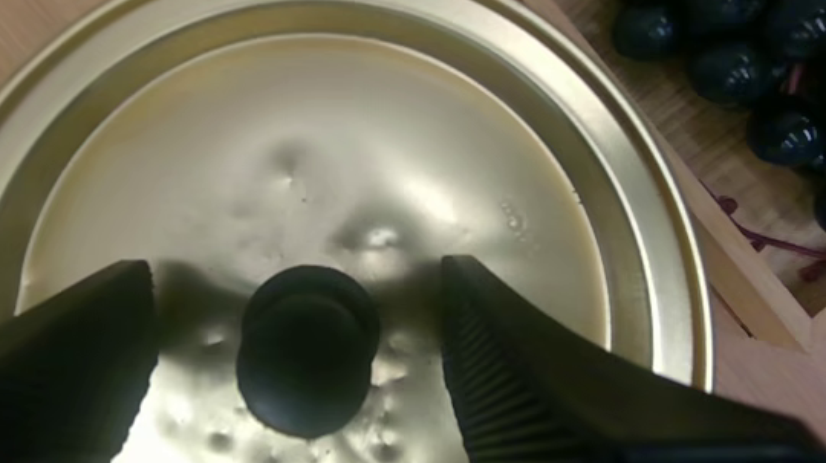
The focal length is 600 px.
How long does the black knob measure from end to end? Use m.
0.032
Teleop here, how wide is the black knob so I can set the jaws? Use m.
0.022
